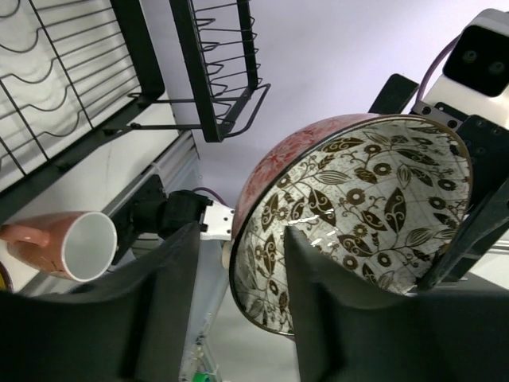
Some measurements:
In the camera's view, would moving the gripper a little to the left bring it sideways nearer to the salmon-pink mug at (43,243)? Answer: Yes.
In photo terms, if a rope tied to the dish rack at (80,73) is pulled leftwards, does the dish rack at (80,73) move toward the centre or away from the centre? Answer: Away from the centre.
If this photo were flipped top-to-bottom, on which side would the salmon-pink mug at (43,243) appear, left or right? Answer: Left.
